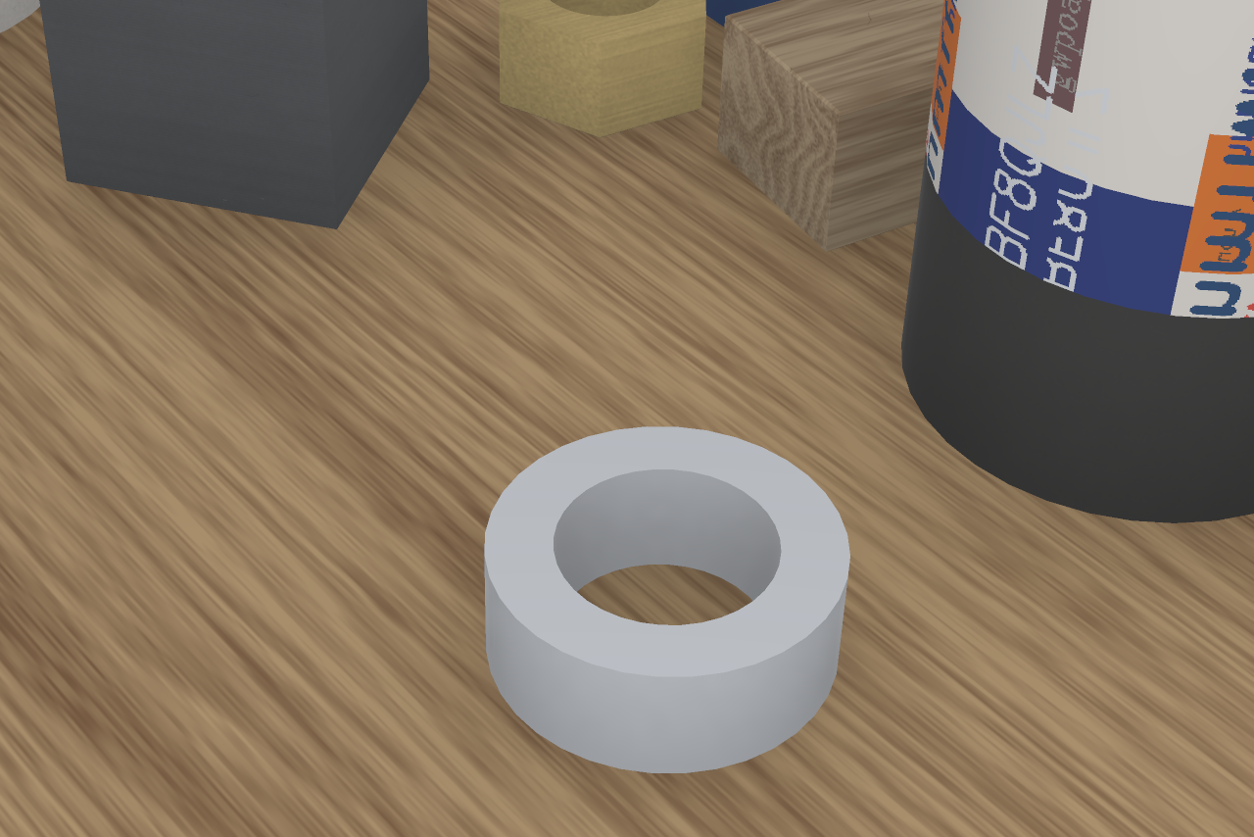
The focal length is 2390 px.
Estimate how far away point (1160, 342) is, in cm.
34.8
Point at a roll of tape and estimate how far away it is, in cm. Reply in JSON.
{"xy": [656, 670], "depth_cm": 31.7}
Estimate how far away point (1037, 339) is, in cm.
35.7
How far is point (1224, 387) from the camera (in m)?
0.353
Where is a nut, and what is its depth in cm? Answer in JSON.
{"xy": [602, 61], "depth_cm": 43.7}
